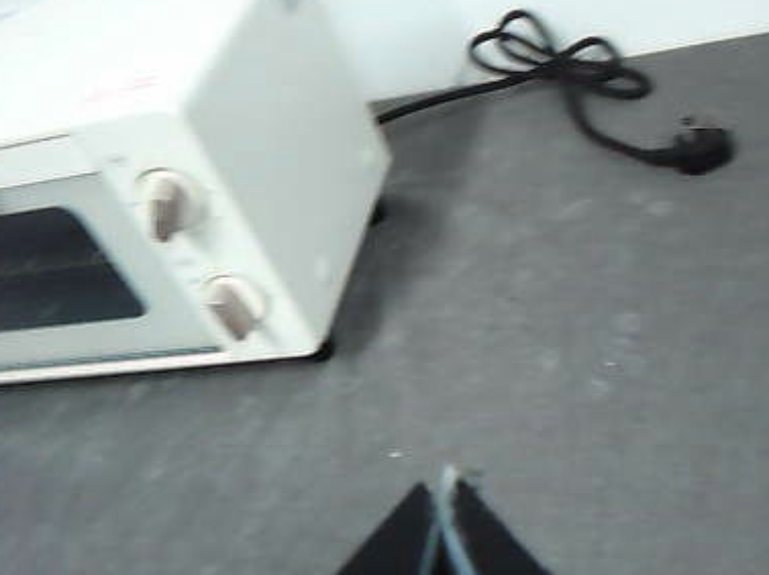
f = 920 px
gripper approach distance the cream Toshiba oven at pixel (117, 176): 36.2 centimetres
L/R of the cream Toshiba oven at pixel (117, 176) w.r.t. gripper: Left
